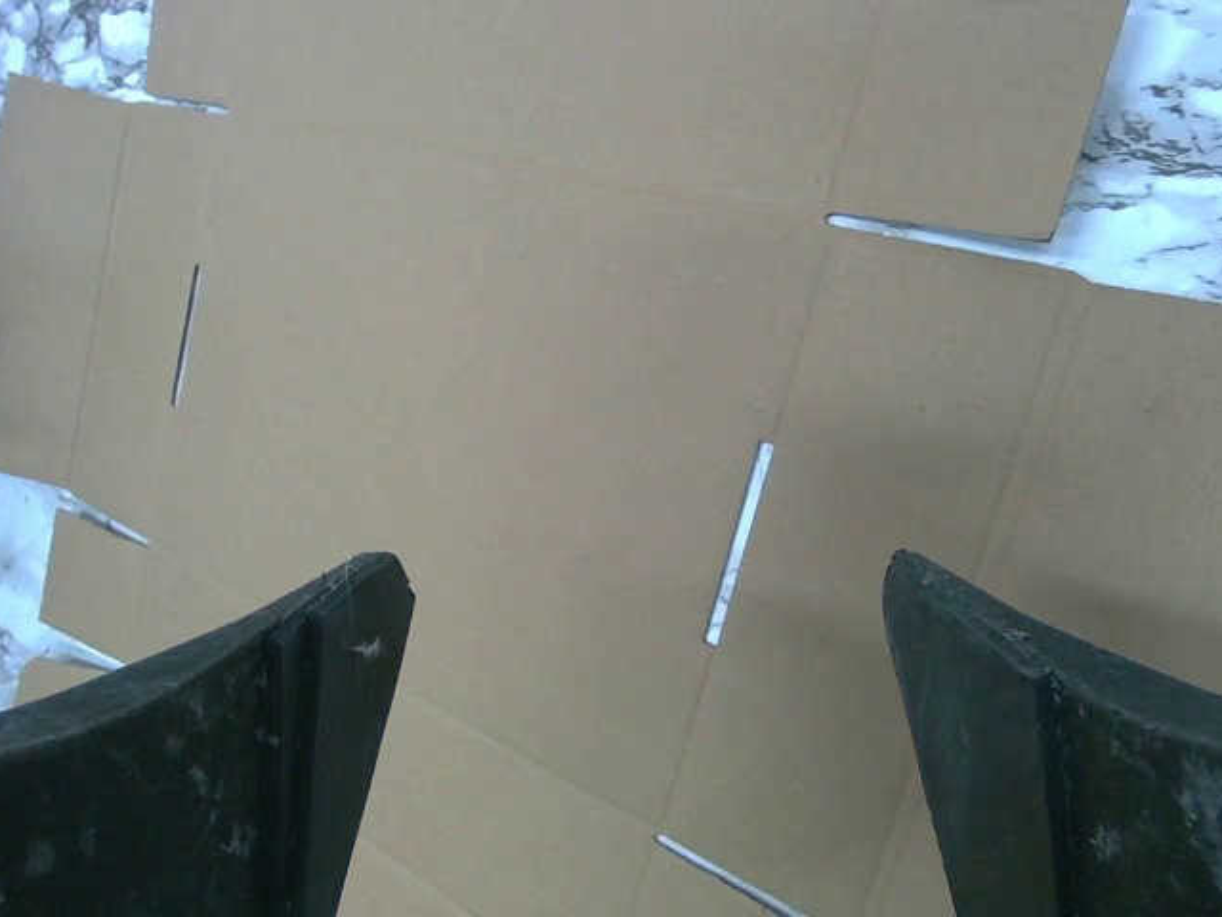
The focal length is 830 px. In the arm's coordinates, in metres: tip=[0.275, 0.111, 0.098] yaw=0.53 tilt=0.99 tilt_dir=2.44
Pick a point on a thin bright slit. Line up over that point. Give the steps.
Thin bright slit: at (764, 447)
Where the gripper would land: (795, 543)
Error right in the picture: about -0.008 m
Error up in the picture: about 0.026 m
Picture right, in the arm's axes = (cos(yaw), sin(yaw)) = (cos(0.53), sin(0.53)) = (0.863, 0.506)
Picture up, in the arm's axes = (-sin(yaw), cos(yaw)) = (-0.506, 0.863)
Move = error right * picture right + error up * picture up = -0.008 * (0.863, 0.506) + 0.026 * (-0.506, 0.863) = (-0.020, 0.018) m
New position = tip + move = (0.275, 0.111) + (-0.020, 0.018) = (0.255, 0.129) m
Distance to move = sqrt((-0.020)^2 + 0.018^2) = 0.027 m
Lined up before moving (within 0.02 m)? 0.027 >= 0.02, so no
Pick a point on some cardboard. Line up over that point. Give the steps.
Cardboard: at (426, 316)
Where the gripper would land: (795, 543)
Error right in the picture: about -0.129 m
Error up in the picture: about 0.075 m
Picture right, in the arm's axes = (cos(yaw), sin(yaw)) = (cos(0.53), sin(0.53)) = (0.863, 0.506)
Picture up, in the arm's axes = (-sin(yaw), cos(yaw)) = (-0.506, 0.863)
Move = error right * picture right + error up * picture up = -0.129 * (0.863, 0.506) + 0.075 * (-0.506, 0.863) = (-0.149, -0.001) m
New position = tip + move = (0.275, 0.111) + (-0.149, -0.001) = (0.126, 0.110) m
Distance to move = sqrt((-0.149)^2 + (-0.001)^2) = 0.149 m
Lined up before moving (within 0.02 m)? 0.149 >= 0.02, so no
